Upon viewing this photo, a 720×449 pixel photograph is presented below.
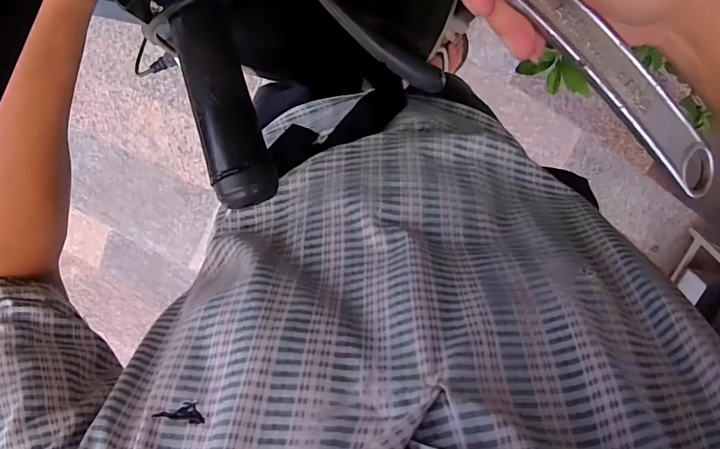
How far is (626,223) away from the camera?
165.9 cm

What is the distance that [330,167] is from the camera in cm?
35.5

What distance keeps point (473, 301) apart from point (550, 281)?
48 mm

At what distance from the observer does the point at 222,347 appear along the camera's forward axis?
24.1 cm

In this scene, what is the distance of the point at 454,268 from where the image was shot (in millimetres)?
280

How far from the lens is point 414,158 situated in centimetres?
35.0

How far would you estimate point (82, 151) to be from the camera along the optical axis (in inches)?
57.50

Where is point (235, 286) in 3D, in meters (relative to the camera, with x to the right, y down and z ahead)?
(-0.068, 0.035, 0.274)

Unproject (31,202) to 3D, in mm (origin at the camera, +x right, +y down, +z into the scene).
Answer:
(-180, -7, 238)

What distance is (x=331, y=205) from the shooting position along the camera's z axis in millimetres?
330

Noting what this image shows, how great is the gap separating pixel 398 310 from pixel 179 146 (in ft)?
4.373

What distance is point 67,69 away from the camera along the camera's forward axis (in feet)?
0.695

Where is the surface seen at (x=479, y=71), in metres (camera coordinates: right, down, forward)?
(0.347, -0.415, 1.351)

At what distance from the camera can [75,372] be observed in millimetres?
249
